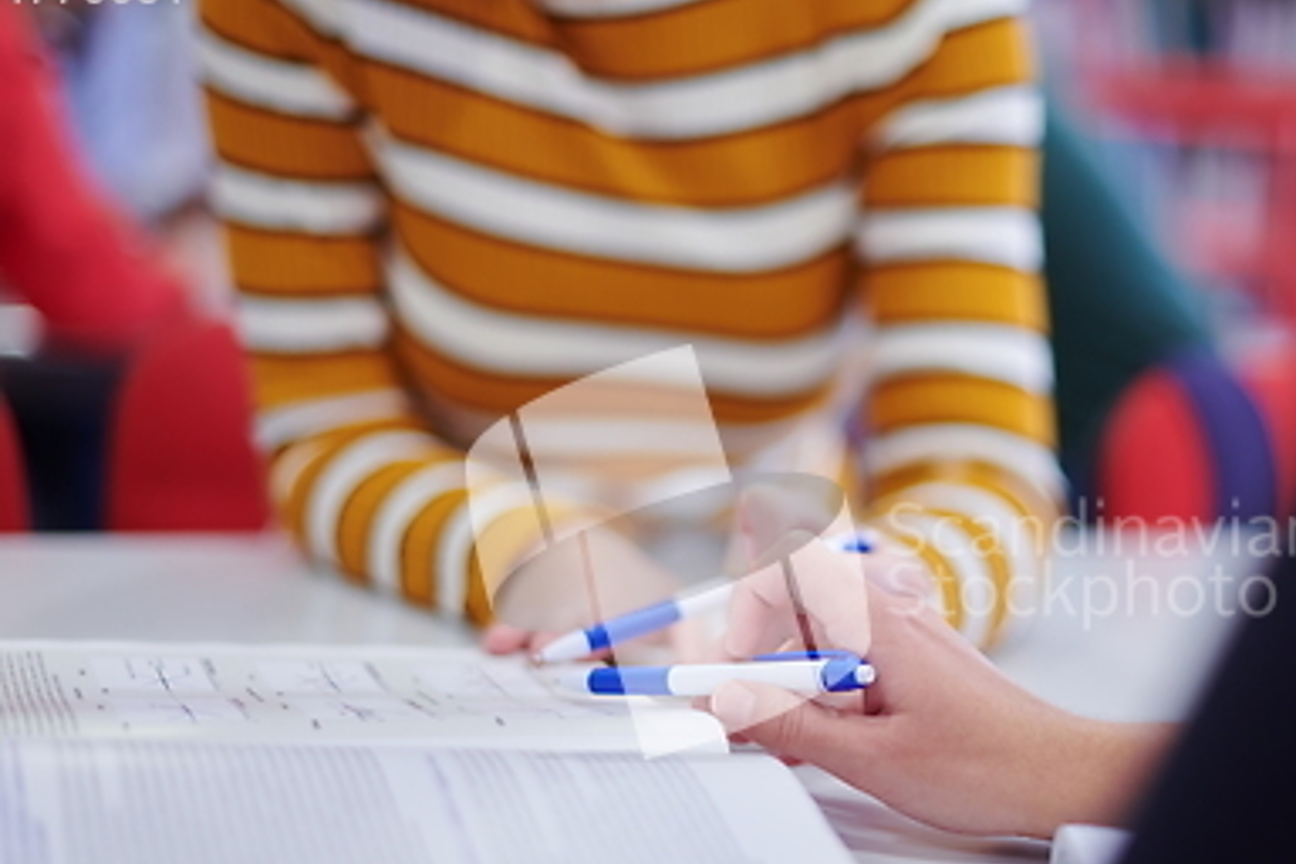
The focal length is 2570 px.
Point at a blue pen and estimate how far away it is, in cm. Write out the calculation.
Position in the image: (659, 615)
Opposite edges: (534, 663), (872, 541)
Span in pixels = √((872 - 534)² + (663 - 541)²) = 359 px
Actual span ≈ 13.0 cm
Depth = focal length × actual span / span in pixels = 2570 × 13.0 / 359 = 93.1 cm
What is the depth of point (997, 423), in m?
1.197
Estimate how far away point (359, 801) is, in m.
0.738
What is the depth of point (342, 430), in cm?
123.9
